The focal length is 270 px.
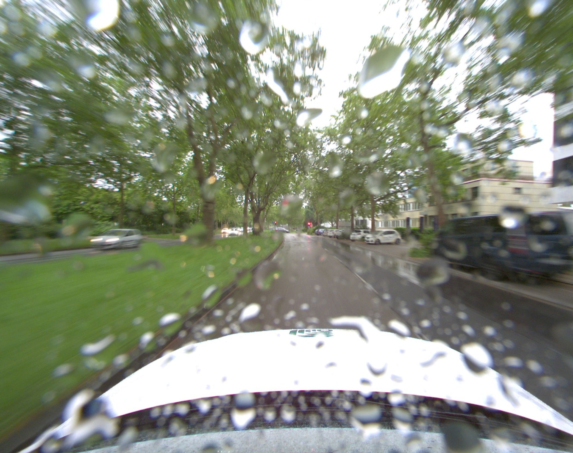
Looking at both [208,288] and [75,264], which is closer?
[208,288]

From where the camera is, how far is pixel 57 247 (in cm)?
1917

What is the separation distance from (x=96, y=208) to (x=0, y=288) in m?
40.2

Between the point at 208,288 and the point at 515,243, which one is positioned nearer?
the point at 208,288

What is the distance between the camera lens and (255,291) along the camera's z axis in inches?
263

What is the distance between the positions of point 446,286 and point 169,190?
38.1 metres

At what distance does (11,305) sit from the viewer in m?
4.19

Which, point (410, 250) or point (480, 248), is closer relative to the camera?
point (480, 248)

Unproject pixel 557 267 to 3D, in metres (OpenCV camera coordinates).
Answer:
(6.98, 1.04, 6.29)

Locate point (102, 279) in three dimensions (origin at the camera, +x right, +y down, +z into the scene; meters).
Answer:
(-3.65, 1.04, 5.64)

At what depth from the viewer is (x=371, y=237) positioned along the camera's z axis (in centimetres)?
2554

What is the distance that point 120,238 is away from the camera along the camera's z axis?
2111 cm

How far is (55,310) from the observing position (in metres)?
3.85

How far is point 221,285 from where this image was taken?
6385 millimetres

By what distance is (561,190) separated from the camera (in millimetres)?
18341

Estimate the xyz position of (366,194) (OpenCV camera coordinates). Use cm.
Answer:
(1065, -417, 3426)

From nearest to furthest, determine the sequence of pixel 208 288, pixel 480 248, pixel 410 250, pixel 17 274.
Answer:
1. pixel 208 288
2. pixel 17 274
3. pixel 480 248
4. pixel 410 250

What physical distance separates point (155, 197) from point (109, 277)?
132ft

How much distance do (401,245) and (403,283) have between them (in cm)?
1566

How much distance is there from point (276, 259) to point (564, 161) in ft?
74.6

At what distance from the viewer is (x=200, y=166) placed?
47.7 ft

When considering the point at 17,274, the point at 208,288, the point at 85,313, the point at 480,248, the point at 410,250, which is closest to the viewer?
the point at 85,313

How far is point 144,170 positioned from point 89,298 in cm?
1980
